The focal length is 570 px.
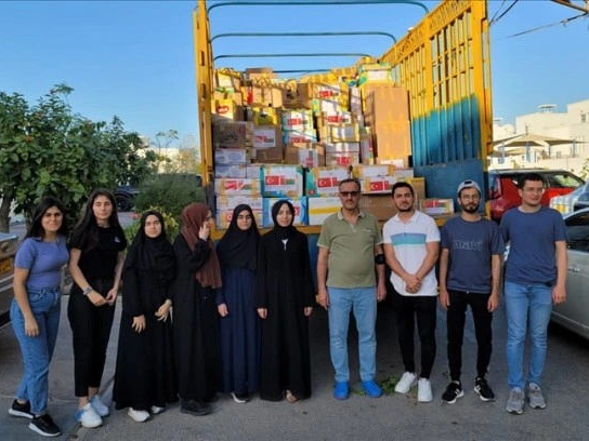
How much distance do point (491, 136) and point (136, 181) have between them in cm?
554

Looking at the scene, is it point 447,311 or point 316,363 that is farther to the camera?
point 316,363

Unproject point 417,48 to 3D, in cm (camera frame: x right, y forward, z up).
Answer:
(140, 650, 197)

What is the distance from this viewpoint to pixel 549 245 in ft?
13.0

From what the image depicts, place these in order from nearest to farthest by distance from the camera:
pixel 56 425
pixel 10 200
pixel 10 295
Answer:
pixel 56 425, pixel 10 295, pixel 10 200

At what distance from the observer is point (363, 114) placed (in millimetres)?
7128

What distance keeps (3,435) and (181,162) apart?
40.0 m

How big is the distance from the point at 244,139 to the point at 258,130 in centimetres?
76

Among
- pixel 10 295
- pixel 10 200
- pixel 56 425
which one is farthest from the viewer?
pixel 10 200

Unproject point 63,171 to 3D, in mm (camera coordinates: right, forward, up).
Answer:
(-2773, 6914, 592)

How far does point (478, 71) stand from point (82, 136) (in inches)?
191

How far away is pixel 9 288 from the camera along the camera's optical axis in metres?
4.82

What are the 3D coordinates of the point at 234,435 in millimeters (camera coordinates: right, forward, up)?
(-393, 3755, -1407)

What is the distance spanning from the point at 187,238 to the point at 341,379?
160 centimetres

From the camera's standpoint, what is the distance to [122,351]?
3921 mm

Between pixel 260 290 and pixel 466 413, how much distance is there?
171cm

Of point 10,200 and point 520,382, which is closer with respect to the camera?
point 520,382

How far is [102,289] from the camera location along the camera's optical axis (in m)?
3.84

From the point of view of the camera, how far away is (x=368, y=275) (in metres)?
4.25

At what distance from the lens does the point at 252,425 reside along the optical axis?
12.8 feet

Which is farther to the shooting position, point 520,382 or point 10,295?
point 10,295

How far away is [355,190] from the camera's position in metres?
4.21

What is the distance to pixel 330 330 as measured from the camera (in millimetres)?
4395
